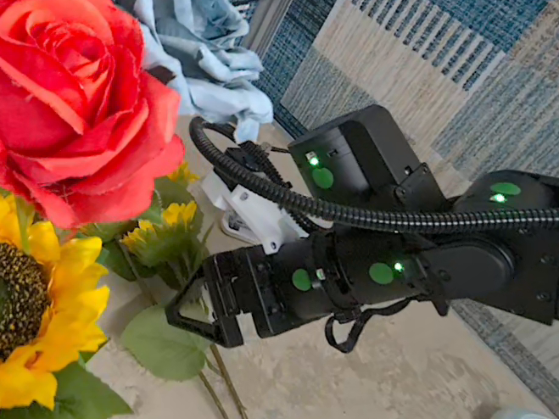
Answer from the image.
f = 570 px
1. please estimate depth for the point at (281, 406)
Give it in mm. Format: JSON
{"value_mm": 618}
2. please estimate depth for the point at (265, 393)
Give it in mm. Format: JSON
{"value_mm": 617}
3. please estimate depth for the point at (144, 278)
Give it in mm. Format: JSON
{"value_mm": 620}
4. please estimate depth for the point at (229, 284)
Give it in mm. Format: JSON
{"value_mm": 478}
